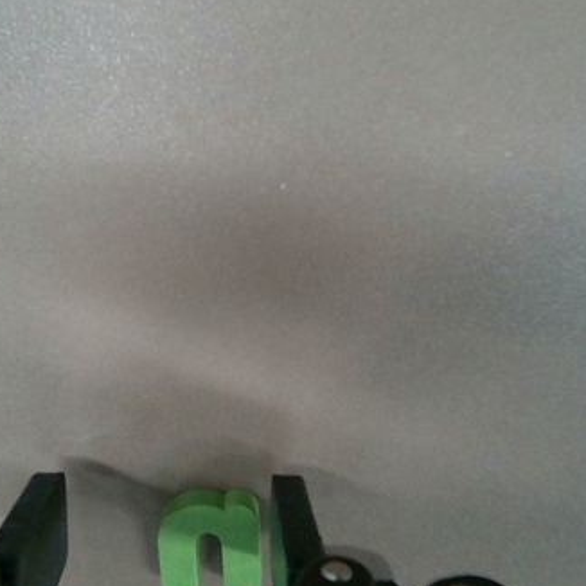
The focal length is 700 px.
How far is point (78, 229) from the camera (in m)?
0.16
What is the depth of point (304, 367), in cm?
15.8
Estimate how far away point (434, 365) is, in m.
0.16
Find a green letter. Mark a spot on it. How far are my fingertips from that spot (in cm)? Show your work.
Where the fingertips would meet: pixel (165, 537), depth ≈ 16.4 cm
Green letter: pixel (196, 513), depth ≈ 15.9 cm
Forward = object depth - fingertip depth = 15.9 - 16.4 = -0.5 cm
Right of the fingertips ≈ 0.8 cm
Down from the fingertips ≈ -0.7 cm
Distance = √(forward² + right² + down²) = √((-0.5)² + 0.8² + (-0.7)²) = 1.2 cm
